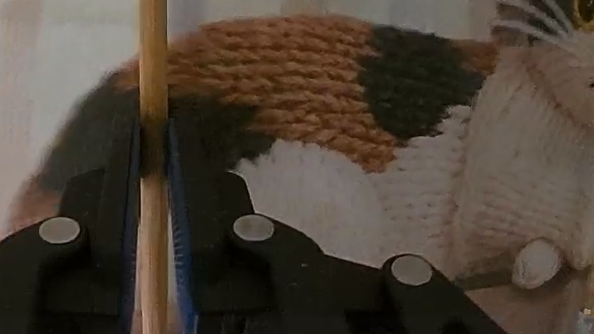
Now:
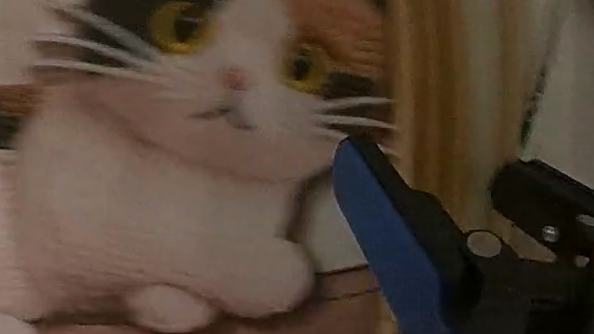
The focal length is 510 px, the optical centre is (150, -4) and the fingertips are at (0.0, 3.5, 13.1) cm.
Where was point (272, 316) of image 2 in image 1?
[589, 268]
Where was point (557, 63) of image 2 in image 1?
out of view
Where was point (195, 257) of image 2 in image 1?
[566, 211]
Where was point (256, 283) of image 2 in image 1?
[589, 237]
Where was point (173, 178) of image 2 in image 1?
[567, 138]
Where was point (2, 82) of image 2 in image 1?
[472, 38]
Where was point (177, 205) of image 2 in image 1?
[565, 164]
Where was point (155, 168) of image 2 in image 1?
[558, 129]
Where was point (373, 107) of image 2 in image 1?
out of view
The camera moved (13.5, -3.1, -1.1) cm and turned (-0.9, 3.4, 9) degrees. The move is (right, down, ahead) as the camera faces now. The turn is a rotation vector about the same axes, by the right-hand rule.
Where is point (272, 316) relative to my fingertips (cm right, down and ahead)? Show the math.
Match in image 1: (589, 268)
Lens distortion: too large to triangulate
Depth ≈ 14.2 cm
Right of the camera ≈ 4.0 cm
Down from the camera ≈ 10.6 cm
Offset = (right, down, depth) - fingertips = (4.0, 10.6, 14.2) - (0.0, 3.5, 13.1) = (4.0, 7.1, 1.1) cm
Would closing now pinch that exact spot? no
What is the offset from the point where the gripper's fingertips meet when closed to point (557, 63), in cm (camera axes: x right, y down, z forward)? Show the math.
Match in image 1: out of view, so can't triangulate
Depth ≈ 15.0 cm
Right of the camera ≈ 15.7 cm
Down from the camera ≈ 2.6 cm
Offset = (right, down, depth) - fingertips = (15.7, 2.6, 15.0) - (0.0, 3.5, 13.1) = (15.7, -0.9, 1.9) cm
Would closing now pinch that exact spot? no
